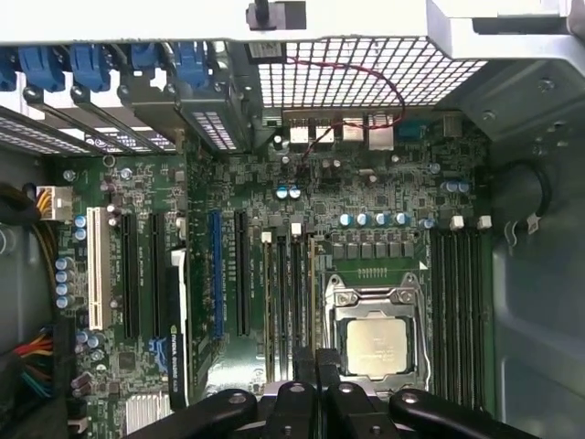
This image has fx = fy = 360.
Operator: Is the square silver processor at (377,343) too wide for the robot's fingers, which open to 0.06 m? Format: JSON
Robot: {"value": false}
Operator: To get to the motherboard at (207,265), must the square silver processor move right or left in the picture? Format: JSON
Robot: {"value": "left"}
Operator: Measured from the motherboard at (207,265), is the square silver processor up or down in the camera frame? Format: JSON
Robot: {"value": "down"}
